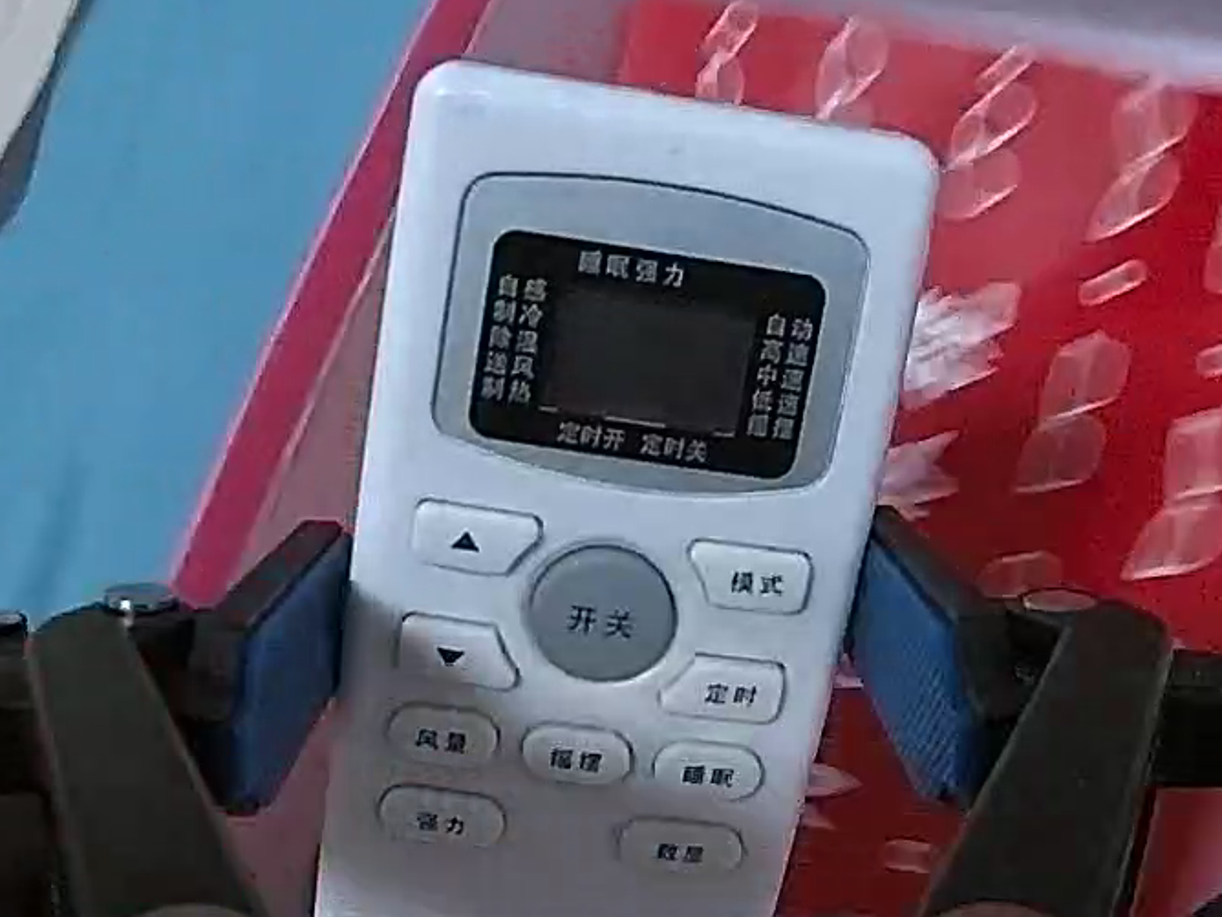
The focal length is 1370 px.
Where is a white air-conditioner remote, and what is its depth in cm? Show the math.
Position in the image: (643, 345)
Endpoints: (360, 491), (859, 569)
Apparent size = √((859 − 360)² + (569 − 491)²) = 505 px
Physical size ≈ 4.6 cm
Depth = focal length × physical size ÷ apparent size = 1370 × 4.6 ÷ 505 = 12.5 cm
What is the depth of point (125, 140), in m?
0.509
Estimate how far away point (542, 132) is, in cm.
12.0
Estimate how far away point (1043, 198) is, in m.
0.294
